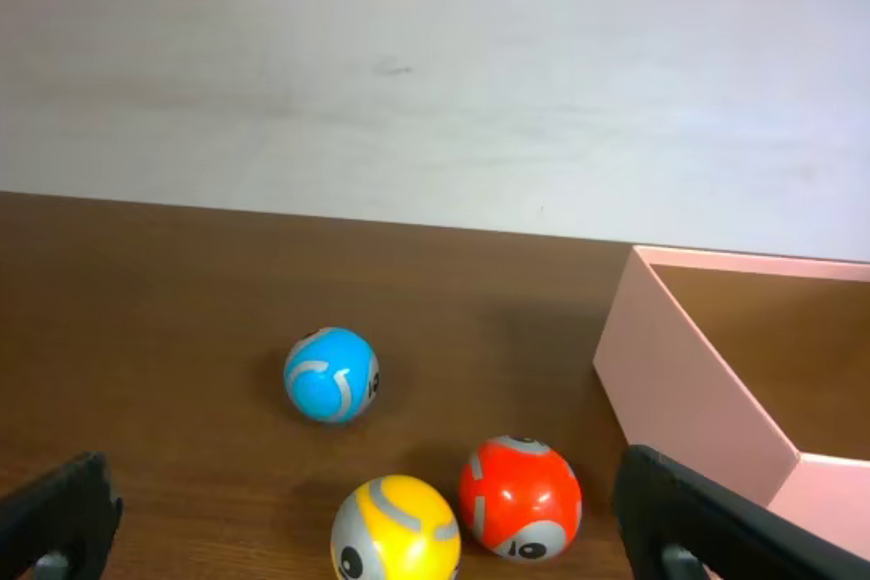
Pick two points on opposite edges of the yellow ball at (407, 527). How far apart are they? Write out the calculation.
Actual size ≈ 5.6 cm
Edges: (334, 527), (458, 527)
Apparent size = 458 - 334 = 124 px
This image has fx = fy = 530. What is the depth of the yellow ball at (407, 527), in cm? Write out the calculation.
Depth = focal length * actual size / apparent size = 530 * 5.6 / 124 = 23.9 cm
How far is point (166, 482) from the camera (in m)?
0.30
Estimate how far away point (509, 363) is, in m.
0.41
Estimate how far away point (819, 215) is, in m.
0.58
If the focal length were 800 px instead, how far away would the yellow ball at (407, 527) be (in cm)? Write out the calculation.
Depth = focal length * actual size / apparent size = 800 * 5.6 / 124 = 36.1 cm
